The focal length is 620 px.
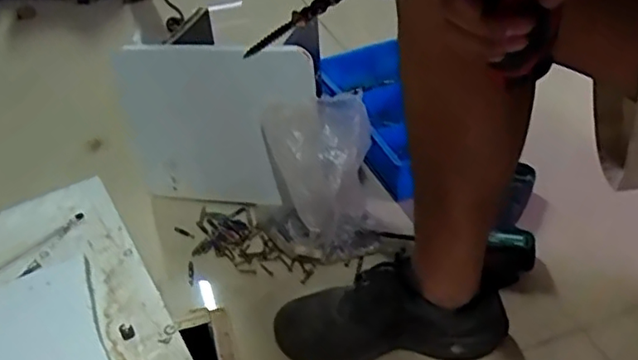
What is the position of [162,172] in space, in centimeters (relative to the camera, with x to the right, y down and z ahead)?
(-25.6, -1.3, 100.9)

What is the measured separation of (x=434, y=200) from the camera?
65.2 centimetres

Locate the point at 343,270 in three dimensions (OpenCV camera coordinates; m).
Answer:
(0.035, 0.131, 0.889)

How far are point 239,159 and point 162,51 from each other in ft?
0.834

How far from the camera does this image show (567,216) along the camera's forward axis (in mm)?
960

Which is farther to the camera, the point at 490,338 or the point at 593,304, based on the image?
the point at 593,304

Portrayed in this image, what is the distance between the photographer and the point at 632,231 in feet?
3.120

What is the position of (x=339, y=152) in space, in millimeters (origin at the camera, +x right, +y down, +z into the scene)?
(28, -39, 856)

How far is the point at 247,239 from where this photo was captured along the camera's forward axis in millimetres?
950

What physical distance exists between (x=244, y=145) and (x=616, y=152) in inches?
26.70

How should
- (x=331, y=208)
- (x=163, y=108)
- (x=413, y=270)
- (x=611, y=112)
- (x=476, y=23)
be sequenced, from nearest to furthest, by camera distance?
(x=476, y=23), (x=611, y=112), (x=413, y=270), (x=331, y=208), (x=163, y=108)

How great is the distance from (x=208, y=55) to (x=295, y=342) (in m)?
0.551

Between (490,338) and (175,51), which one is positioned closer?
(490,338)

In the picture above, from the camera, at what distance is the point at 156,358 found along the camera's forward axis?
0.551 meters

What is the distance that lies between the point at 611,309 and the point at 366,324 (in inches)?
17.00

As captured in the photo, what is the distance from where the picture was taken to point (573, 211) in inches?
37.85

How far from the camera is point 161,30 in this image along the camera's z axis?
162.9cm

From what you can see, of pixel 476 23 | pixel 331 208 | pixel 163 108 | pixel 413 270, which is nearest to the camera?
pixel 476 23

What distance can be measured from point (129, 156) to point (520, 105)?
24.96 inches

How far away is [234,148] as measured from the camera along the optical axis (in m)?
1.135

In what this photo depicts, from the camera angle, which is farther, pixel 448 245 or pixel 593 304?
pixel 593 304

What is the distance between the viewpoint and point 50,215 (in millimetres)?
682

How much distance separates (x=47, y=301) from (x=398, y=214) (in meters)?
0.555
